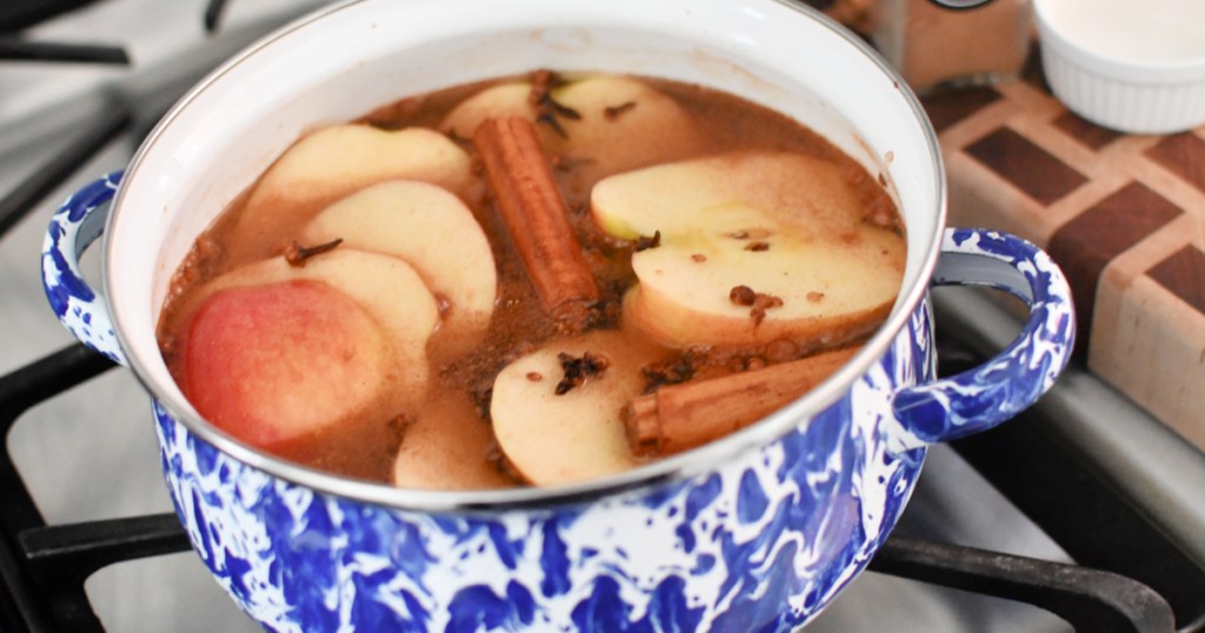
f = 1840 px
Give the depth of the cinnamon stick seen at 721,402 relative to the camera. (Unit: centimeters) Roughly is fine. Write numbers in words.
forty-seven centimetres
Where along the depth axis is the pot handle seen at 1014,359, counting from the camera, in centimeters? Roughly is fine. Write numbers in words.
forty-five centimetres
What is the Euclidean distance between the cinnamon stick seen at 721,402 and the pot handle seen at 1014,359, in centimeters? Roughly is fine. Write numbers in words.
seven centimetres
